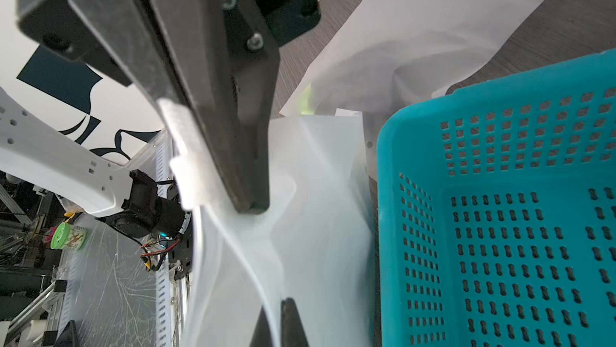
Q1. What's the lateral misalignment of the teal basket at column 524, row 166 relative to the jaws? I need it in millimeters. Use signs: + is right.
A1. 211

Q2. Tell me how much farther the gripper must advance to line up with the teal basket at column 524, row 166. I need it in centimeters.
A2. 14.4

